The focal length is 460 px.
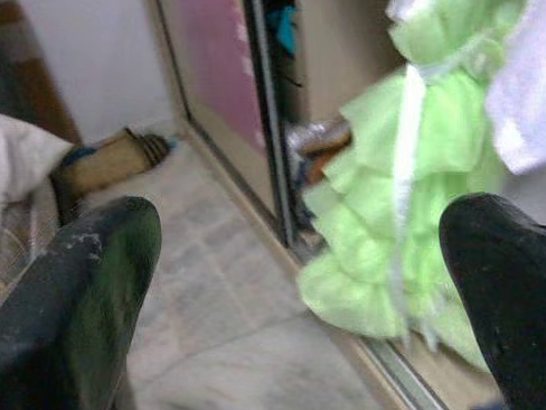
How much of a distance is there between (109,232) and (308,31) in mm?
902

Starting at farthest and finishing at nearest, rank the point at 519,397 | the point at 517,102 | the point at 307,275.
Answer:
the point at 307,275 > the point at 517,102 > the point at 519,397

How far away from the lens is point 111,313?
7.4cm

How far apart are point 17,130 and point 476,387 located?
974 mm

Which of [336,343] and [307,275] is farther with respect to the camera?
[336,343]

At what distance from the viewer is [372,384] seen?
861mm

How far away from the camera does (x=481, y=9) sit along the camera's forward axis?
1.785ft

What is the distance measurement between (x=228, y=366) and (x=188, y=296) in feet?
0.731

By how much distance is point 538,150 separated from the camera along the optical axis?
41.2 centimetres

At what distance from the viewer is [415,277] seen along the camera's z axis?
702 mm

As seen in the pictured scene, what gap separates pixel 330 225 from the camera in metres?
0.734

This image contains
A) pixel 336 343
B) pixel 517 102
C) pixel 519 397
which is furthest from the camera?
pixel 336 343

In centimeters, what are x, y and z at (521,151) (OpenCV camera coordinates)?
(23.0, -4.9, 42.0)

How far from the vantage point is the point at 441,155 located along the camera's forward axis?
60.1 cm

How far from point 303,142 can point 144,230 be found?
89.0 cm

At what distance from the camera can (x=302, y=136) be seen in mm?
983

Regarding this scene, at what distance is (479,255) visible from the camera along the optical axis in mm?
85

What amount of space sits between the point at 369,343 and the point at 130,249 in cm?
84.8

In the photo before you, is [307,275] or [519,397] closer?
[519,397]

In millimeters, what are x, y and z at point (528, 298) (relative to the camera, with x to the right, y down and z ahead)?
(39, 14, 70)

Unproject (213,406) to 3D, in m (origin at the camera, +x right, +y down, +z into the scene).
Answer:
(-0.117, 0.392, 0.897)

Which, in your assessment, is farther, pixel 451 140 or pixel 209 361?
pixel 209 361

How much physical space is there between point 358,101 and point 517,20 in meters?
0.241
